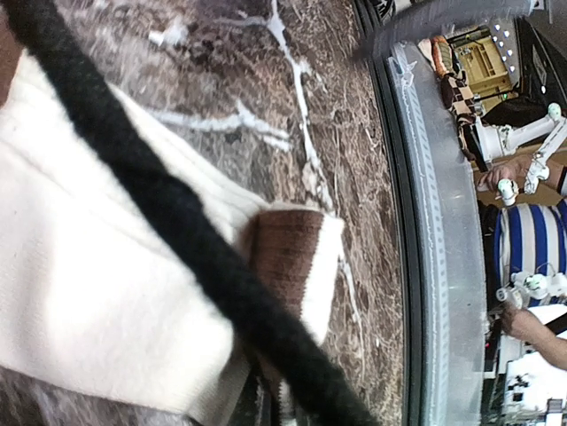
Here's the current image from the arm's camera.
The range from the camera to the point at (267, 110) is 12.4 cm.
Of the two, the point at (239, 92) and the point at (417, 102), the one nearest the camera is the point at (239, 92).
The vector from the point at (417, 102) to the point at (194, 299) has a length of 33.6 cm.
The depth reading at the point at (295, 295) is 8.6 cm.
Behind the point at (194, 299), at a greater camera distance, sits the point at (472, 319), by 31.3 cm.
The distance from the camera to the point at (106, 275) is 6.7 cm.
